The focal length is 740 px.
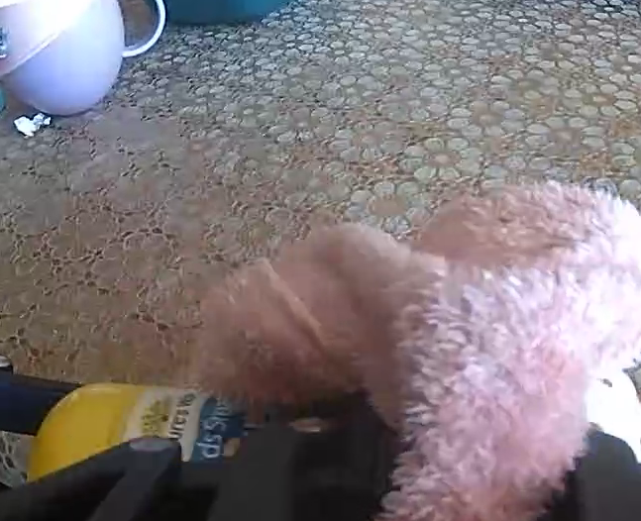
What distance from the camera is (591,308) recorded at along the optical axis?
0.100 m

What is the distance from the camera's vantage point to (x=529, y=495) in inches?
3.46

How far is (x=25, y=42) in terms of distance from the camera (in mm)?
451

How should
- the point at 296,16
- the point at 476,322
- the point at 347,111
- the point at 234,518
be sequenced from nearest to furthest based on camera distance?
the point at 234,518, the point at 476,322, the point at 347,111, the point at 296,16

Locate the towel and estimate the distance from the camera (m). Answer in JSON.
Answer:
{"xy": [464, 343], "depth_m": 0.093}

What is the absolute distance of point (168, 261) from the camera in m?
0.349

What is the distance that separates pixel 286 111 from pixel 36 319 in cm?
19.7

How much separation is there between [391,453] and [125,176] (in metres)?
0.363

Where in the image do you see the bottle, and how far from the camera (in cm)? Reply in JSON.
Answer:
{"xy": [107, 422], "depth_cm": 18.2}

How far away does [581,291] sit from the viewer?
101 mm

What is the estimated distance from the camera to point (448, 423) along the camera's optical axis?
90 millimetres

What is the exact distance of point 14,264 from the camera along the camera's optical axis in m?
0.379

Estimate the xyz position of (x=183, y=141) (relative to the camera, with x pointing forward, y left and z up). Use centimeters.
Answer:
(44.2, 8.4, 7.1)

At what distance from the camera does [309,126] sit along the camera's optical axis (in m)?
0.422

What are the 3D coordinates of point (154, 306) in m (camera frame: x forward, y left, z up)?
(0.326, 0.075, -0.021)

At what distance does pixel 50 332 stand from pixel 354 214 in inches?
6.05

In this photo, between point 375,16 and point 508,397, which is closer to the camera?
point 508,397

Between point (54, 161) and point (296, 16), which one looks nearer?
point (54, 161)
